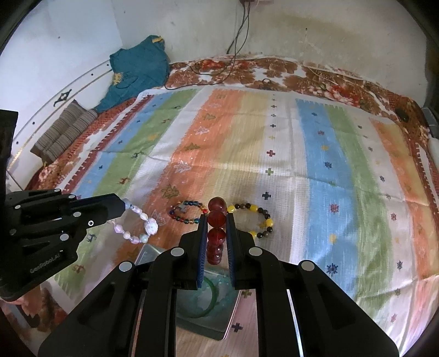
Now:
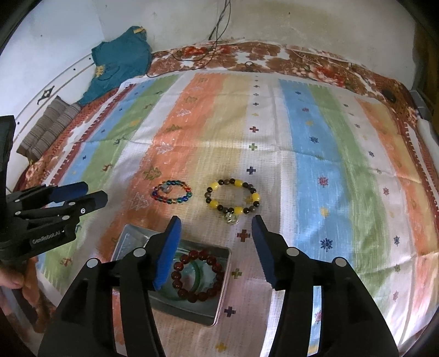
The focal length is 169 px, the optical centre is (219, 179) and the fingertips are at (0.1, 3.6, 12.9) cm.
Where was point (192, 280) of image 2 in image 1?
[209, 299]
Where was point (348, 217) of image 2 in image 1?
[355, 243]
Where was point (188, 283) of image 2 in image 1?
[204, 302]
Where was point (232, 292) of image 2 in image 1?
[241, 310]
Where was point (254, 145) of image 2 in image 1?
[270, 170]
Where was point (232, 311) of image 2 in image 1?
[239, 327]
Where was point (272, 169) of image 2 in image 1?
[287, 195]
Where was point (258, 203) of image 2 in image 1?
[271, 229]
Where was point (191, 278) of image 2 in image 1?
[207, 298]
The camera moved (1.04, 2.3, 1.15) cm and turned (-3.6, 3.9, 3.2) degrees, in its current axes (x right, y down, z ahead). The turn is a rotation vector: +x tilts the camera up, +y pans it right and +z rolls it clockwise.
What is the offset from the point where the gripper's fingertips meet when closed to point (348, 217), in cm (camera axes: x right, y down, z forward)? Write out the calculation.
Match in image 1: (355, 243)
Lens distortion: too large to triangulate
Depth by eye: about 22.7 cm
Right of the camera: about 22.8 cm
Down from the camera: about 6.6 cm
Offset = (right, down, depth) - fingertips = (22.8, 6.6, 22.7) - (0.1, 3.6, 12.9) = (22.7, 3.0, 9.8) cm
Between the fingers? no
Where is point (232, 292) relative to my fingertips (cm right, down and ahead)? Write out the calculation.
Match in image 1: (241, 310)
Lens distortion: too large to triangulate
Depth by eye: about 18.7 cm
Right of the camera: about 1.8 cm
Down from the camera: about 14.8 cm
Offset = (right, down, depth) - fingertips = (1.8, 14.8, 18.7) - (0.1, 3.6, 12.9) = (1.7, 11.2, 5.8) cm
Between the fingers? no
